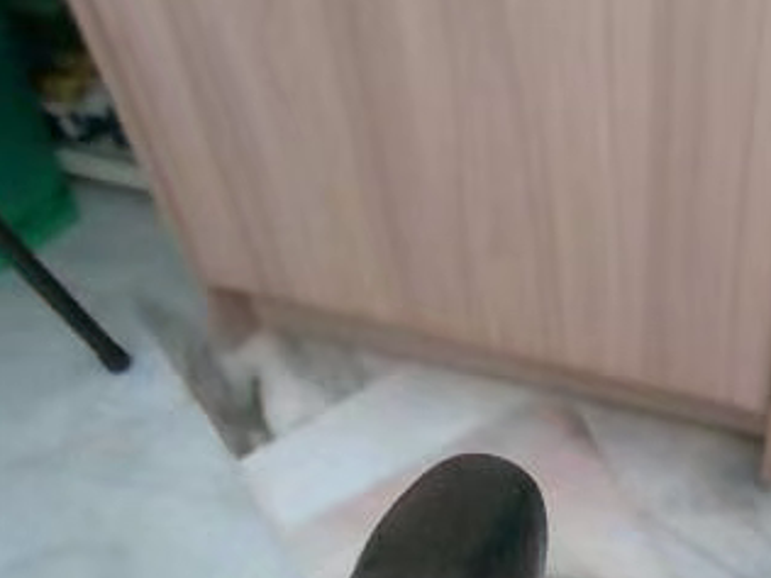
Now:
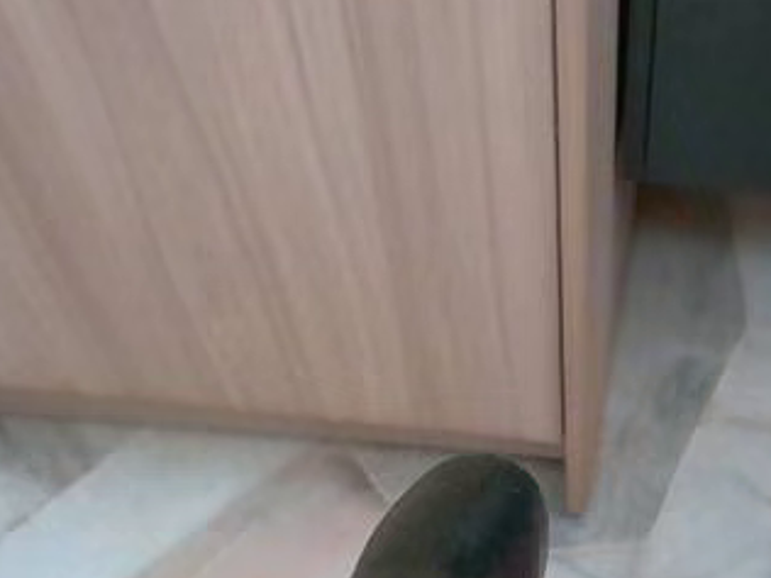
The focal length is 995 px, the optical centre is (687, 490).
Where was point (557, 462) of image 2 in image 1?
[754, 437]
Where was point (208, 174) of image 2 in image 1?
[516, 137]
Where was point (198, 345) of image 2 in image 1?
[475, 286]
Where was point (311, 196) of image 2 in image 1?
[595, 163]
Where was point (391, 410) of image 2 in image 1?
[623, 365]
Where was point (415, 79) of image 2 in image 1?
[701, 69]
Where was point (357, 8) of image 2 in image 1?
[665, 5]
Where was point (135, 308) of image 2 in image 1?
[432, 248]
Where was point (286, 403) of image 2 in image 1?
[536, 348]
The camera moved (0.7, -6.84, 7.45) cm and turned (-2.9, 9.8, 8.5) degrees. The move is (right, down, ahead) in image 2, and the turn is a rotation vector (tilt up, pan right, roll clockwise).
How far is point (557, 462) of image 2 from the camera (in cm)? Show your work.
In image 1: (754, 437)
Lens distortion: small
With the camera's turn undone = (754, 437) rotated by (2.9, -9.8, -8.5) degrees = (571, 389)
Parallax in y = 389 - 462 = -73 px
Pixels from centre = 389 - 490 = -101 px
Depth = (focal length · move down - pixels from centre · move ahead) / parallax = (995 · (-6.84) - (-101) · 7.45) / (-73) = (-6805.8 - (-752.45)) / (-73) = -6053.35 / (-73) = 82.9 cm
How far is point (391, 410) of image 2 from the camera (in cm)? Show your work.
In image 1: (623, 365)
Lens distortion: small
With the camera's turn undone = (623, 365) rotated by (2.9, -9.8, -8.5) degrees = (425, 333)
Parallax in y = 333 - 410 = -77 px
Pixels from centre = 333 - 490 = -157 px
Depth = (focal length · move down - pixels from centre · move ahead) / parallax = (995 · (-6.84) - (-157) · 7.45) / (-77) = (-6805.8 - (-1169.65)) / (-77) = -5636.15 / (-77) = 73.2 cm
